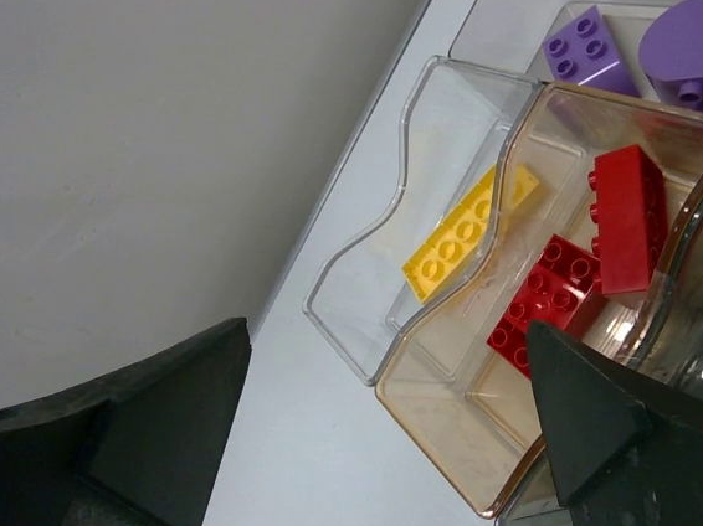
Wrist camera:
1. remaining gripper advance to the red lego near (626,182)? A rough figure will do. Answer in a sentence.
Only counting the approach direction, the red lego near (626,182) is forward of the fingertip plane by 8 centimeters.
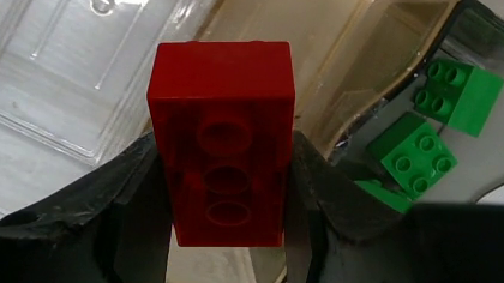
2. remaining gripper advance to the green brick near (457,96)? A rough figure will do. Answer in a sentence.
Only counting the approach direction, the green brick near (457,96) is forward of the fingertip plane by 6 centimeters.
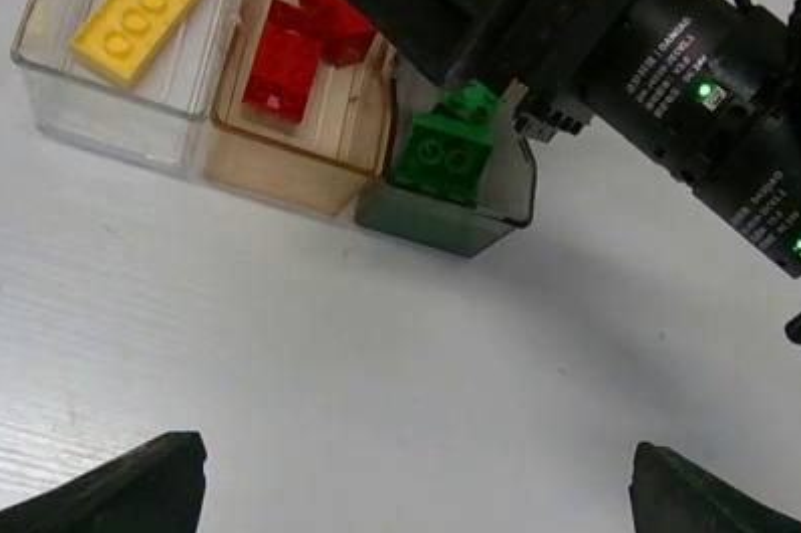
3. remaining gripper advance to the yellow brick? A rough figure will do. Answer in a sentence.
Only counting the approach direction, the yellow brick is forward of the fingertip plane by 29 centimeters.
